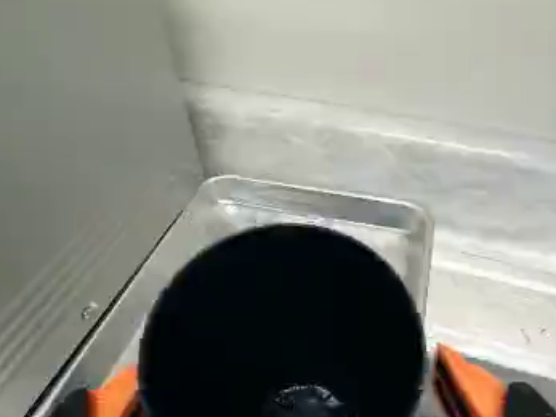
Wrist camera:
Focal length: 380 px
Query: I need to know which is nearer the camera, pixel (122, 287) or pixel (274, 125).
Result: pixel (122, 287)
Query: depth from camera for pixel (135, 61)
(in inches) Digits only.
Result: 11.4
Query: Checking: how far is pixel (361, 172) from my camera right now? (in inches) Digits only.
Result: 14.6
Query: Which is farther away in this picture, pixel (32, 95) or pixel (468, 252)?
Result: pixel (468, 252)
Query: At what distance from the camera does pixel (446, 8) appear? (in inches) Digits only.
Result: 11.7
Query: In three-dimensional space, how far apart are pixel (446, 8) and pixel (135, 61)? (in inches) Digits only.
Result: 8.7
